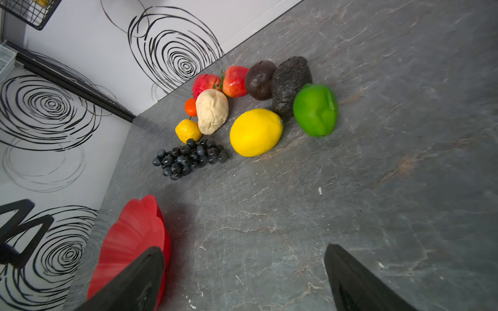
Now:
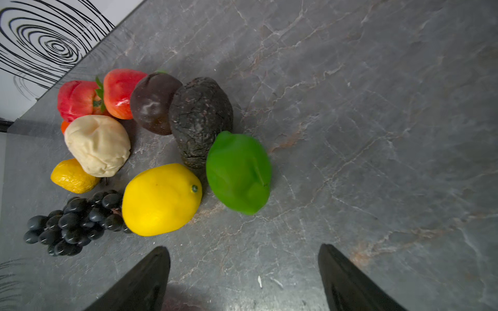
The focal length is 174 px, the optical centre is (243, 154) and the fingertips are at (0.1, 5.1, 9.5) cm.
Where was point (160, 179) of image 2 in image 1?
[261, 111]
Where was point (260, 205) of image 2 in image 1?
[329, 128]
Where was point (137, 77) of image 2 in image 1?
[245, 70]
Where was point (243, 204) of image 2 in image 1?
[319, 119]
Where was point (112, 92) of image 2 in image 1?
[231, 76]
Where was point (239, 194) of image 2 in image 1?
[316, 113]
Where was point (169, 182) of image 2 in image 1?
[266, 113]
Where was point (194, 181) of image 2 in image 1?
[280, 119]
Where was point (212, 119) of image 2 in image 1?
[302, 75]
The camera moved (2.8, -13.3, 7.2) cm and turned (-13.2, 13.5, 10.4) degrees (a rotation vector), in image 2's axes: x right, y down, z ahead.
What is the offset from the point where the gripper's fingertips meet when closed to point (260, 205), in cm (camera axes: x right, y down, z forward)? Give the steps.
Same point in image 1: (329, 128)
Lens distortion: small
Without the rotation = (329, 128) rotated by (13.2, -13.5, -10.4) degrees = (277, 77)
Shift in y = 77 − 205 = -128 px
Pixels from centre = 77 − 154 = -77 px
Depth = (focal length × move down − pixels from centre × move ahead) / shift = (174 × (-13.3) − (-77) × 7.2) / (-128) = (-2314.2 − (-554.4)) / (-128) = -1759.8 / (-128) = 13.7 cm
Right of the camera ≈ 1.3 cm
Down from the camera ≈ 3.7 cm
Offset = (right, down, depth) − fingertips = (1.3, 3.7, 13.7) − (0.1, 5.1, 9.5) = (1.2, -1.4, 4.2) cm
Would the fingertips close on that exact spot? no
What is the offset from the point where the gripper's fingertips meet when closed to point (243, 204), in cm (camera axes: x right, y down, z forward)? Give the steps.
Same point in image 1: (319, 119)
Lens distortion: small
Without the rotation = (319, 119) rotated by (13.2, -13.5, -10.4) degrees = (267, 69)
Shift in y = 69 − 204 = -135 px
Pixels from centre = 69 − 154 = -85 px
Depth = (focal length × move down − pixels from centre × move ahead) / shift = (174 × (-13.3) − (-85) × 7.2) / (-135) = (-2314.2 − (-612)) / (-135) = -1702.2 / (-135) = 12.6 cm
Right of the camera ≈ 0.0 cm
Down from the camera ≈ 3.3 cm
Offset = (right, down, depth) − fingertips = (0.0, 3.3, 12.6) − (0.1, 5.1, 9.5) = (-0.1, -1.8, 3.1) cm
Would the fingertips close on that exact spot? no
